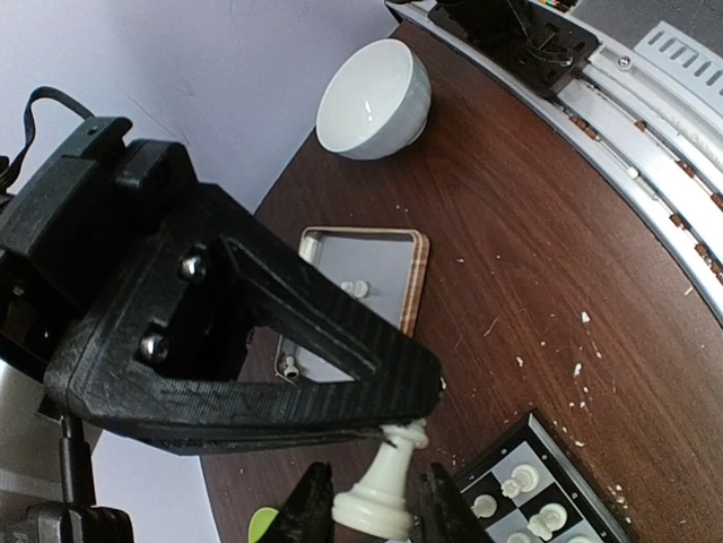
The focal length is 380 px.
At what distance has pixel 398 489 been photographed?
0.076m

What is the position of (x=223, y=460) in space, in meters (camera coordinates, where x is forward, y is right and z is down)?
(0.513, -0.228, 0.273)

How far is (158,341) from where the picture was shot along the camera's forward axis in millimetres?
70

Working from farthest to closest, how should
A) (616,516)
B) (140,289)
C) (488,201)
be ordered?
(488,201) → (616,516) → (140,289)

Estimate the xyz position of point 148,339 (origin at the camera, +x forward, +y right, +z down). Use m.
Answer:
(0.069, -0.046, 0.012)

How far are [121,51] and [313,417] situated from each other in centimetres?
50.5

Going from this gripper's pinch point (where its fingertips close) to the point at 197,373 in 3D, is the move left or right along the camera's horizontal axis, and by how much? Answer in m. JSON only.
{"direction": "left", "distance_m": 0.052}

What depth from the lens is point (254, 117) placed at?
1.618 ft

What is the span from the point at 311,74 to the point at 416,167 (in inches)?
10.32

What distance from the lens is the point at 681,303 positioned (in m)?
0.170

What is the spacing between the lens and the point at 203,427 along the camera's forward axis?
0.066 m

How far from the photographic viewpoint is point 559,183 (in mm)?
237

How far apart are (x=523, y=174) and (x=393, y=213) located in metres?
0.128

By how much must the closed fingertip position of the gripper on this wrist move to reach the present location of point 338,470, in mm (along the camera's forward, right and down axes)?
(247, -33, 129)

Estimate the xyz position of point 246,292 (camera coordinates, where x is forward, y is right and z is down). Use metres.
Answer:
(0.101, -0.034, 0.003)

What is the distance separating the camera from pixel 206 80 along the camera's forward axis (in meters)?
0.422

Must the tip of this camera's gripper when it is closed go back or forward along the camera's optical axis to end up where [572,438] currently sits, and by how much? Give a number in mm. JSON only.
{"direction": "forward", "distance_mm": 110}

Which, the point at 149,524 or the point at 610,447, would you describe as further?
the point at 149,524

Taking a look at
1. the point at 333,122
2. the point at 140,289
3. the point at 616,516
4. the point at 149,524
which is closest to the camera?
the point at 140,289

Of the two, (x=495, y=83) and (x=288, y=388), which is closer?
(x=288, y=388)

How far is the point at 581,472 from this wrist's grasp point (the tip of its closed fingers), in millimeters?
174

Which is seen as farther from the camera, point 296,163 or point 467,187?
point 296,163

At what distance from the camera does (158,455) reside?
1.836 ft

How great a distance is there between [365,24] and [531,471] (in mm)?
533

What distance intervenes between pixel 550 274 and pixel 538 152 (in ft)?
0.303

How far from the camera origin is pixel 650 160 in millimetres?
190

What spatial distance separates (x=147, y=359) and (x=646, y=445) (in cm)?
24.3
